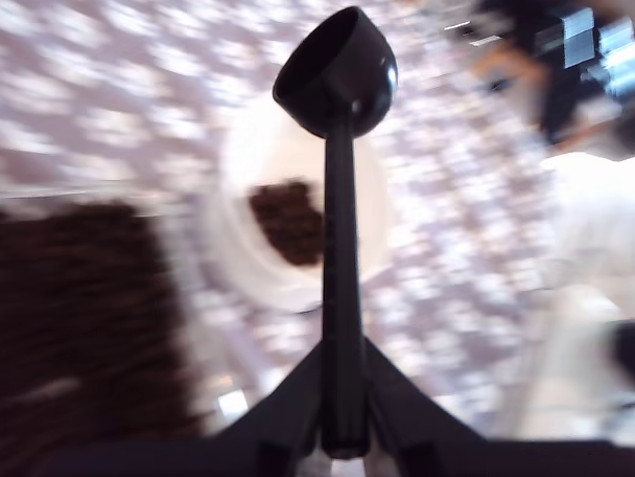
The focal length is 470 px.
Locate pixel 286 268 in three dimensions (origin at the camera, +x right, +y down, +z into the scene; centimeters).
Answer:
(-1.8, 1.8, 28.2)

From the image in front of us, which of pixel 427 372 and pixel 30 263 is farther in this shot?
pixel 427 372

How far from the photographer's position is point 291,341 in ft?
1.070

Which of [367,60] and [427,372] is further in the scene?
[427,372]

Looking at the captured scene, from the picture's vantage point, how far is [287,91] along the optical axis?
6.95 inches

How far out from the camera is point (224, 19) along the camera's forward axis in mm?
429

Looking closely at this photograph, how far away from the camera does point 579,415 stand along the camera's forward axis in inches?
17.50

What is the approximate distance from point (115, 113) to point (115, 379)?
7.41 inches

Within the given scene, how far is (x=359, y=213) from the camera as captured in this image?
12.73 inches

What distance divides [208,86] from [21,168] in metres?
0.158

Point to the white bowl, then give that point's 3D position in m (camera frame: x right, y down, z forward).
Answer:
[260,262], at (-0.033, 0.014, 0.271)

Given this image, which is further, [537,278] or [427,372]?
[537,278]

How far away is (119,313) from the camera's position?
0.240 metres

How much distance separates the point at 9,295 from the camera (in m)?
0.210

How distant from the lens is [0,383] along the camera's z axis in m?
0.198

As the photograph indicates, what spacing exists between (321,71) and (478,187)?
17.09 inches

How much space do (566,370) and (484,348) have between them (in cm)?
11.0

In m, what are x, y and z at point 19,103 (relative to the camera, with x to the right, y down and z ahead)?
(-0.181, -0.082, 0.294)
